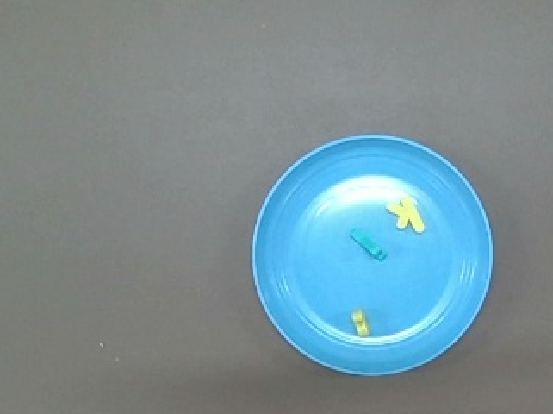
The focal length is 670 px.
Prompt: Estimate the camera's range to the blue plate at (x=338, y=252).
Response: That's 56.5 centimetres.

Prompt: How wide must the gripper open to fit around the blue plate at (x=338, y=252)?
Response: I'd say 19.6 centimetres.

